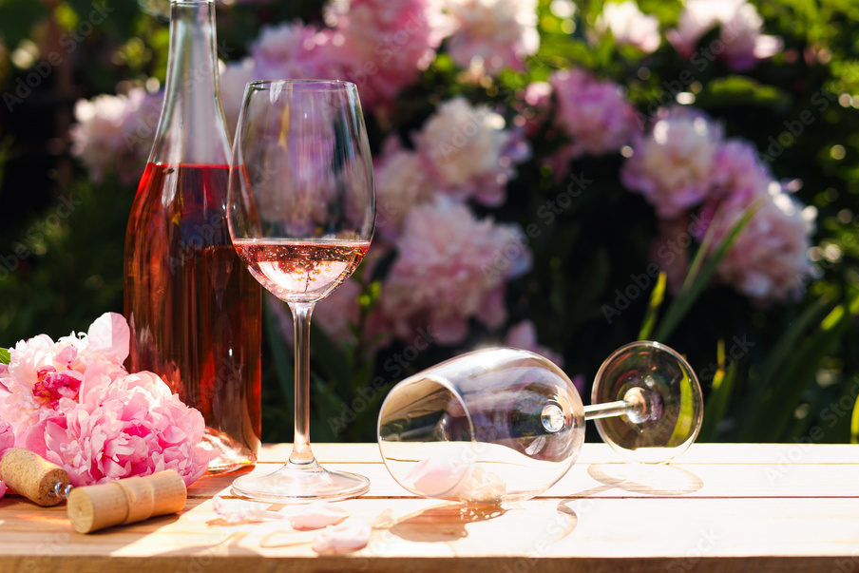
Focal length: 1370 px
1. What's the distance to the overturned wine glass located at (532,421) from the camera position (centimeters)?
I'd say 71.9 cm.
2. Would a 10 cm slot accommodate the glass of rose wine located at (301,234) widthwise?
yes
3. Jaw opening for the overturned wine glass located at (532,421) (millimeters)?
It's about 74 mm across.
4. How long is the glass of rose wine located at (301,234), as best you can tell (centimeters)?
Estimated 23.4 cm.
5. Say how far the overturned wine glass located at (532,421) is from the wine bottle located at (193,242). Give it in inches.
9.3 in
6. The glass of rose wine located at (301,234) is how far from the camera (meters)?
Close to 0.754 m.
